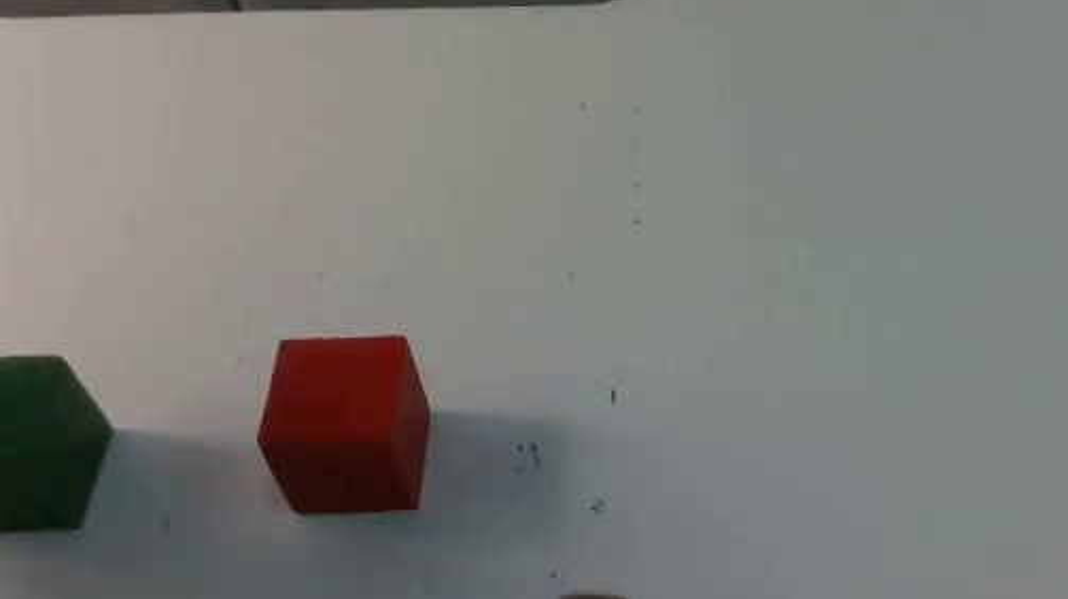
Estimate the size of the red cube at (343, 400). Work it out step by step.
Physical span ~ 6.9 cm
Edge pixels: (343, 338), (343, 512)
Span in the image = 512 - 338 = 174 px
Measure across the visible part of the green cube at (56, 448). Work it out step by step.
Physical span ~ 6.8 cm
Edge pixels: (56, 357), (56, 529)
Span in the image = 529 - 357 = 172 px
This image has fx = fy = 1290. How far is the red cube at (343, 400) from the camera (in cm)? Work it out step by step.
Distance = focal length * physical span / span in the image = 1290 * 6.9 / 174 = 51.2 cm
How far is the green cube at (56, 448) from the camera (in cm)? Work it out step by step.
Distance = focal length * physical span / span in the image = 1290 * 6.8 / 172 = 51.0 cm
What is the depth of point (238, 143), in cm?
65.7
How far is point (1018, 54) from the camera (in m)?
0.668
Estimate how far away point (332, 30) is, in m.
0.712
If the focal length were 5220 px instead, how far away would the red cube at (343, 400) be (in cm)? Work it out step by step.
Distance = focal length * physical span / span in the image = 5220 * 6.9 / 174 = 207.0 cm
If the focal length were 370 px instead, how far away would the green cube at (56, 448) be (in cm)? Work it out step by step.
Distance = focal length * physical span / span in the image = 370 * 6.8 / 172 = 14.6 cm
